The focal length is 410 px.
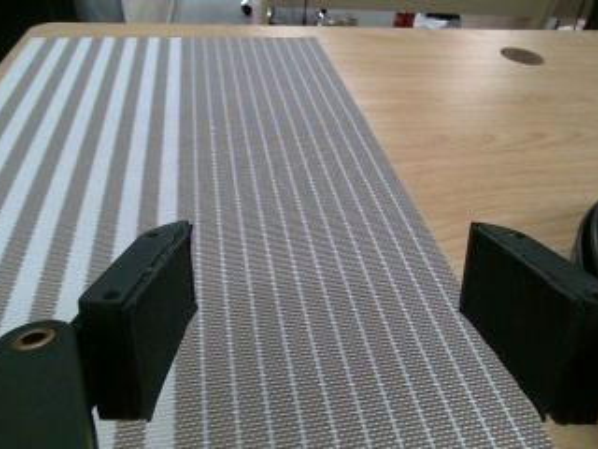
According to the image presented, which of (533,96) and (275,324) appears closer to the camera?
(275,324)

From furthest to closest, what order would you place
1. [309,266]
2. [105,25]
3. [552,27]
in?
[552,27] → [105,25] → [309,266]

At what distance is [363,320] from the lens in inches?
7.96

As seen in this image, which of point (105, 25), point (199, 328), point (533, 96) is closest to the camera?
point (199, 328)

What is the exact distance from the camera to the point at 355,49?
17.70 inches

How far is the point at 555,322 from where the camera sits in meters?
0.072

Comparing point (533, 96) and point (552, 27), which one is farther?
point (552, 27)

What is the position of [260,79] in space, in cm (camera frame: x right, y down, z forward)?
(-3.6, -13.5, 37.9)

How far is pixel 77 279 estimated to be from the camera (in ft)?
0.671

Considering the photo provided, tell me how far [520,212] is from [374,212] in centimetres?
10.1

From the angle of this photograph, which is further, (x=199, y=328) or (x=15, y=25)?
(x=15, y=25)

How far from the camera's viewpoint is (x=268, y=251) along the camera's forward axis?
0.229 meters

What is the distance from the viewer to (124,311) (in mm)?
66

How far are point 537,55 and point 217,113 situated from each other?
0.397 meters

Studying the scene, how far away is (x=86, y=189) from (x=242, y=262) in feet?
0.376

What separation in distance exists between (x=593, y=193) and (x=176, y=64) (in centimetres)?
36.9

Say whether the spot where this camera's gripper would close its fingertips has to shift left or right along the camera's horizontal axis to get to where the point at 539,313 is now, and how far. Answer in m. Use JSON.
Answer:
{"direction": "right", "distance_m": 0.037}

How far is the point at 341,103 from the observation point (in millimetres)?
358

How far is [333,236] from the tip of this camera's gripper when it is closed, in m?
0.128

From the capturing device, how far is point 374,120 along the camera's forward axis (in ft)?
1.125

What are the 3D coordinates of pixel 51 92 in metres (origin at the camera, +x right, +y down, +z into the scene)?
(-0.206, -0.109, 0.331)

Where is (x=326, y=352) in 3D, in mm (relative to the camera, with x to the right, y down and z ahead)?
(12, 59, 188)

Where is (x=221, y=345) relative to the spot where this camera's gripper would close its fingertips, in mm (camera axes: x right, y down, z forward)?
(-44, 48, 73)

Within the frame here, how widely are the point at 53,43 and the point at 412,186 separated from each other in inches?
14.83

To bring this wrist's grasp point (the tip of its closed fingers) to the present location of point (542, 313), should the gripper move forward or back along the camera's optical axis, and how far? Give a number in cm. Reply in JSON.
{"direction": "back", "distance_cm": 3.9}

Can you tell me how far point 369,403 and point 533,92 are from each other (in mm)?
374

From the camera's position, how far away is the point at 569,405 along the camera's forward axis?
0.071 metres
